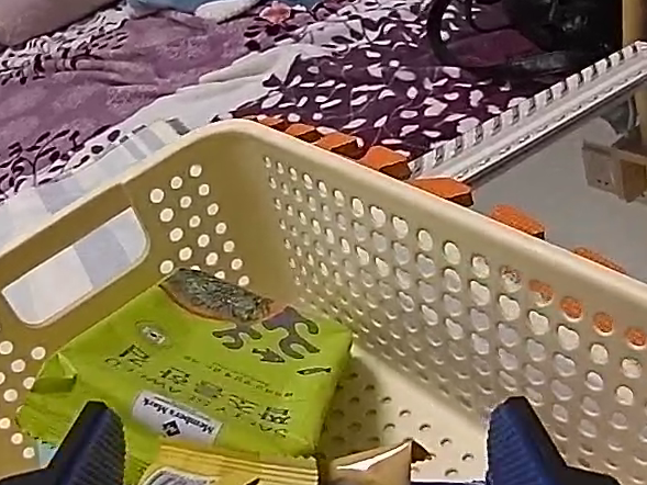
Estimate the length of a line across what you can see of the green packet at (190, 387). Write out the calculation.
Physical size ≈ 8.2 cm
Edges: (69, 343), (320, 436)
Apparent size = sqrt((320 - 69)^2 + (436 - 343)^2) = 268 px
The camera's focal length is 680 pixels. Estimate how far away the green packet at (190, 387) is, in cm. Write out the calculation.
Depth = focal length * physical size / apparent size = 680 * 8.2 / 268 = 20.8 cm
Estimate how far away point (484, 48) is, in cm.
77.7
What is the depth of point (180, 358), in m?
0.219
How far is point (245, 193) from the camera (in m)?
0.312
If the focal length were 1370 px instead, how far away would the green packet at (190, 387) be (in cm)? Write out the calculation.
Depth = focal length * physical size / apparent size = 1370 * 8.2 / 268 = 41.9 cm
